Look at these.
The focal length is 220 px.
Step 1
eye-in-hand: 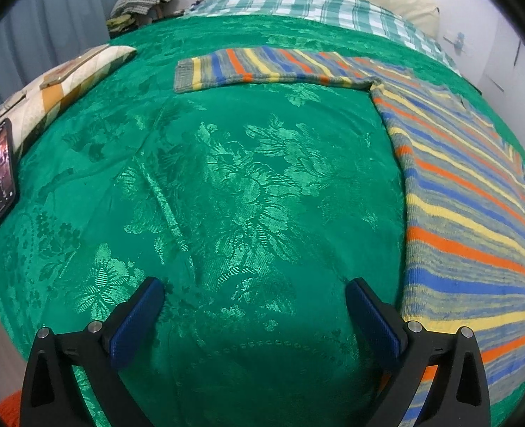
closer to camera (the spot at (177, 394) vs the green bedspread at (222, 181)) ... the spot at (177, 394)
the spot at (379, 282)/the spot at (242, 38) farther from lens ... the spot at (242, 38)
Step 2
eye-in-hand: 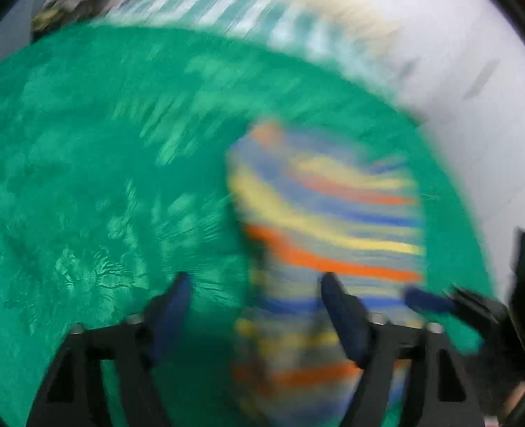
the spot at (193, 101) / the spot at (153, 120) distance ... 46 millimetres
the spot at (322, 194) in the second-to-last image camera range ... 123 millimetres
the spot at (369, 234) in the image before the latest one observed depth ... 112 millimetres
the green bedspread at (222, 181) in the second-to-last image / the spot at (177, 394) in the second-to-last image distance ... 117 millimetres
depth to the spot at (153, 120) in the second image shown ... 141 millimetres
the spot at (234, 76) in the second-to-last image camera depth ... 193 millimetres
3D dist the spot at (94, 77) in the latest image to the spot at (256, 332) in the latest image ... 268 millimetres
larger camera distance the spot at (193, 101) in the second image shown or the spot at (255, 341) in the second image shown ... the spot at (193, 101) in the second image shown
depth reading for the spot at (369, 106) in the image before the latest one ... 184 millimetres
